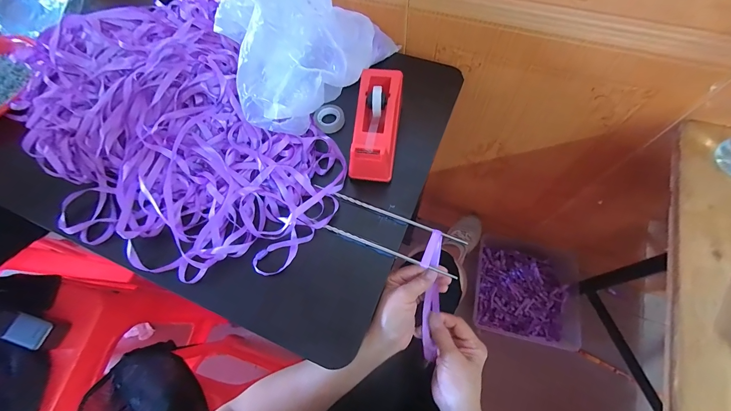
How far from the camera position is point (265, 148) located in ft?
1.44

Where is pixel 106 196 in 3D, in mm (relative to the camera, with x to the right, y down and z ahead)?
(-388, -13, 461)

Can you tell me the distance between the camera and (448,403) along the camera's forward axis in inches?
14.63

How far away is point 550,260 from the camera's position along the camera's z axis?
1026 mm

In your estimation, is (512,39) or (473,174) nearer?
(512,39)

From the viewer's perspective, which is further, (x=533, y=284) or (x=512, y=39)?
(x=533, y=284)

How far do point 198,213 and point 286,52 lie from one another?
24.6 cm

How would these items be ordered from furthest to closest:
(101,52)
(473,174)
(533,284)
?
(533,284) > (473,174) > (101,52)

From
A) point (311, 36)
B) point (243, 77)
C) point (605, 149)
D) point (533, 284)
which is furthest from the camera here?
point (533, 284)

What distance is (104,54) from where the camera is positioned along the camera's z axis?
45.4 centimetres

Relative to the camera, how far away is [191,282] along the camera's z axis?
0.39 m

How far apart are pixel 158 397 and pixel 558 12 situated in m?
0.91

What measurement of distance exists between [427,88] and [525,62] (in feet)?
0.56

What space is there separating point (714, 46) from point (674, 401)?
1.430 ft

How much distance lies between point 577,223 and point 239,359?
115.1cm

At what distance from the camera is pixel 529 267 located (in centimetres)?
100.1

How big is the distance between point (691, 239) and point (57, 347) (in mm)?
1141

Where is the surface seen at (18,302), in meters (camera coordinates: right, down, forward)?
(-0.774, 0.217, 0.687)

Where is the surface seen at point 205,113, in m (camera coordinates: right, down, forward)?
(-0.231, -0.133, 0.447)

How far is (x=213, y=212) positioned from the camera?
0.41 metres

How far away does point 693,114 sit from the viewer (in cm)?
48.8

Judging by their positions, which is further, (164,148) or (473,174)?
(473,174)

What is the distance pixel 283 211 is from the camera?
1.426ft
